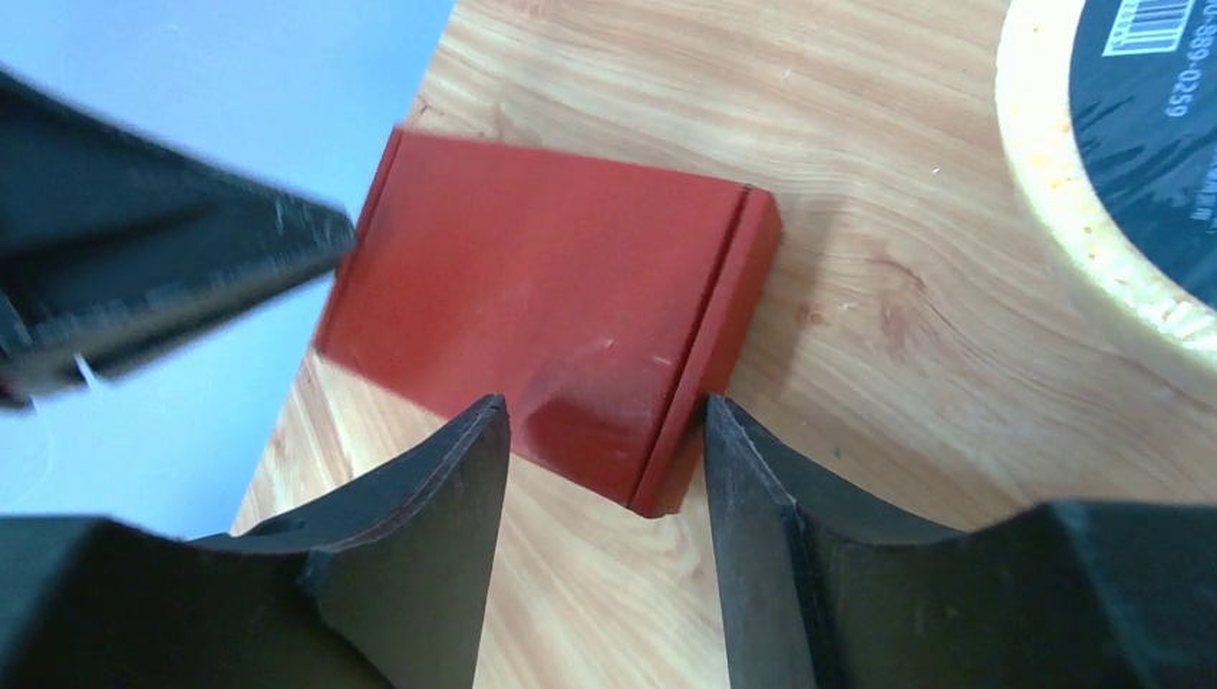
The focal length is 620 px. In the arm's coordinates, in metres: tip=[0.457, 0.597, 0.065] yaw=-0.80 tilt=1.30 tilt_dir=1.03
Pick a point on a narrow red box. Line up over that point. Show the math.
Narrow red box: at (551, 276)
Going straight down, the gripper lands at: (586, 417)
Offset right in the image ≈ -0.007 m
Offset up in the image ≈ 0.037 m
Image right, in the arm's axes = (cos(yaw), sin(yaw)) = (cos(-0.80), sin(-0.80)) = (0.697, -0.717)
Image up, in the arm's axes = (-sin(yaw), cos(yaw)) = (0.717, 0.697)
Move = offset right × image right + offset up × image up = -0.007 × (0.697, -0.717) + 0.037 × (0.717, 0.697) = (0.022, 0.031) m
New position = tip + move = (0.457, 0.597) + (0.022, 0.031) = (0.479, 0.628) m
Length of the move = √(0.022² + 0.031²) = 0.038 m
Lined up already (within 0.02 m)? 0.038 ≥ 0.02, so no
